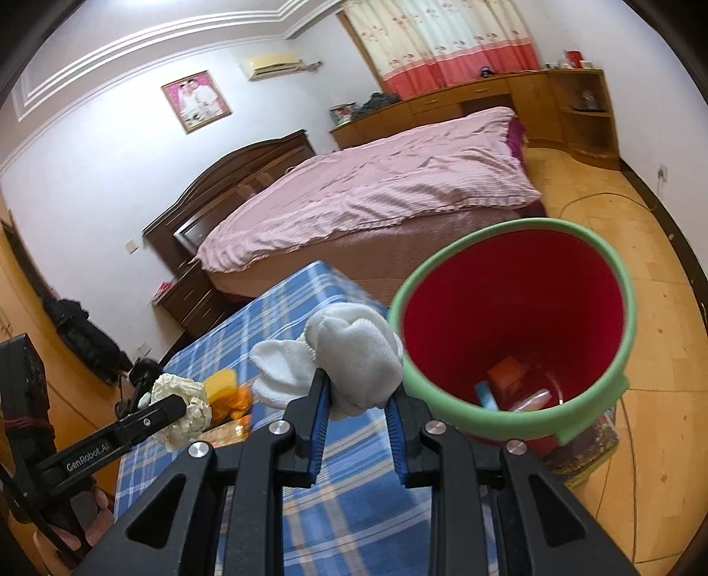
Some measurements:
* **true distance pixel (234, 181) to pixel (212, 175):** 0.24 m
* **viewer distance to the wadded white cloth at (354, 350):** 0.10 m
* **range to pixel (234, 181):** 2.13 m
